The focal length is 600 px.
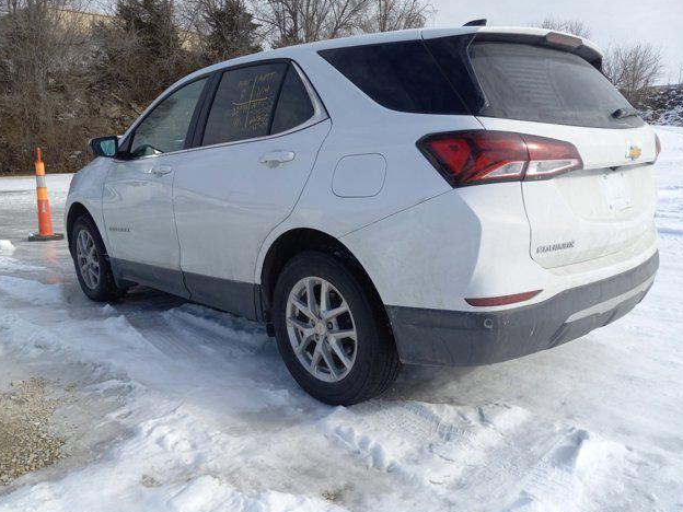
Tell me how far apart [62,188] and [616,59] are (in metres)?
50.0

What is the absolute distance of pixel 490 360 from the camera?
2.49 m

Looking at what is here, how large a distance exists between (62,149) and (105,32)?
27.4 feet

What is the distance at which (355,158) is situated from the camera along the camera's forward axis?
8.83ft

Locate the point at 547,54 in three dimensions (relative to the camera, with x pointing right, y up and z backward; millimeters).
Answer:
(989, 968, -2889)

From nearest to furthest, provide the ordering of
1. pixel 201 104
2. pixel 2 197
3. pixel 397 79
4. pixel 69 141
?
pixel 397 79
pixel 201 104
pixel 2 197
pixel 69 141

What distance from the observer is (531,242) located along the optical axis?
240 cm

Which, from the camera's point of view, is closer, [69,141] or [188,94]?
[188,94]

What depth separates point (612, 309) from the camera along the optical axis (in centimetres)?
280

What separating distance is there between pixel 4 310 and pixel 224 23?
105 feet

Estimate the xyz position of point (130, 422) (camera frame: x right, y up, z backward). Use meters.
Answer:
(-0.97, -0.77, -2.79)

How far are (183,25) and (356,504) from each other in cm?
3581

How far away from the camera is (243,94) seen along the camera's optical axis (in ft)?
11.7

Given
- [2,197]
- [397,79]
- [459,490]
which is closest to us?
[459,490]

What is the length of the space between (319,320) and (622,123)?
1.76 metres

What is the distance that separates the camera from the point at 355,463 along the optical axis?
2469 millimetres

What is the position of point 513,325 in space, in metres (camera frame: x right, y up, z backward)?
(0.69, -0.28, -2.41)

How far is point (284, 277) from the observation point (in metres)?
3.08

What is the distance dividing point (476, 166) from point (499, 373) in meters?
1.42

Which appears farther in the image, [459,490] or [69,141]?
[69,141]

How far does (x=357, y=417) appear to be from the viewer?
9.29 feet

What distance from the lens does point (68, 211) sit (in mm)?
5350

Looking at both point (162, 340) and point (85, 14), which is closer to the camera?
point (162, 340)
